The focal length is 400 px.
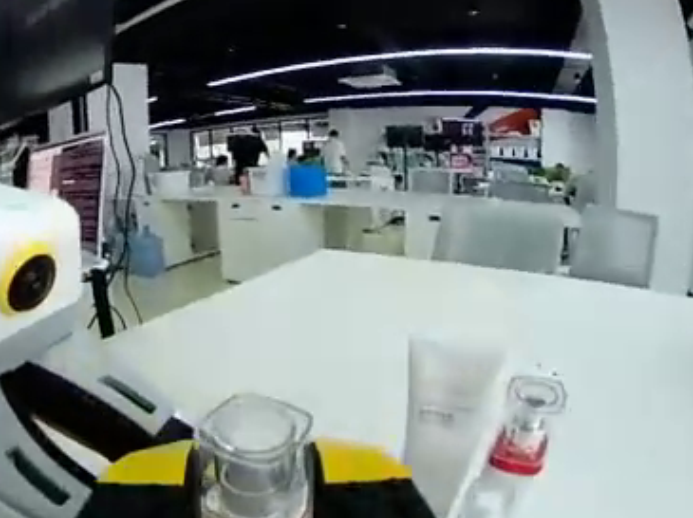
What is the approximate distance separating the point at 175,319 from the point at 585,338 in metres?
0.79

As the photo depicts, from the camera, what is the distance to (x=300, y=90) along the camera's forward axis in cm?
547.5

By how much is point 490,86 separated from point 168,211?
4769 mm

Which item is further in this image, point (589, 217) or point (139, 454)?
point (589, 217)

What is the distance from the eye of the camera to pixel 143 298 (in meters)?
2.80

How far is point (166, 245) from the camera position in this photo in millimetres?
3571

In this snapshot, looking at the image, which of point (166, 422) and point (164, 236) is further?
point (164, 236)

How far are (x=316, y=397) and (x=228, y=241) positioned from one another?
113.59 inches

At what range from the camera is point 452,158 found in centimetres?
504.6

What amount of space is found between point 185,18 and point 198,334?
12.875 feet

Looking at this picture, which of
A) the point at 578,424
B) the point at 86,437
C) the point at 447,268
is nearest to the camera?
the point at 86,437

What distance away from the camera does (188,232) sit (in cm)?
380.4

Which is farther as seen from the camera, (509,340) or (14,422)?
(509,340)

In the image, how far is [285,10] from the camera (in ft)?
11.19

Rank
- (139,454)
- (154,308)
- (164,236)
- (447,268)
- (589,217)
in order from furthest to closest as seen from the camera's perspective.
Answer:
(164,236) > (154,308) > (589,217) > (447,268) > (139,454)

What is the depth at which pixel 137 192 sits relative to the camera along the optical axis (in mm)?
3586

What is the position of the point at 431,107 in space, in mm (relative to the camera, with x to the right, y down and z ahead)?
(1334, -2197, 5511)

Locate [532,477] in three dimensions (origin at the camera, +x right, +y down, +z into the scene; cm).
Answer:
(12.1, 12.8, 19.9)

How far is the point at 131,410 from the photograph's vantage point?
132mm

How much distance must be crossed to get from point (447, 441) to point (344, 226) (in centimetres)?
321.2

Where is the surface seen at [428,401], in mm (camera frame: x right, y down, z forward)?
(52, 84, 229)

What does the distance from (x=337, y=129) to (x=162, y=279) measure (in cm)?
355.9

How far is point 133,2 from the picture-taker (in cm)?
273.7
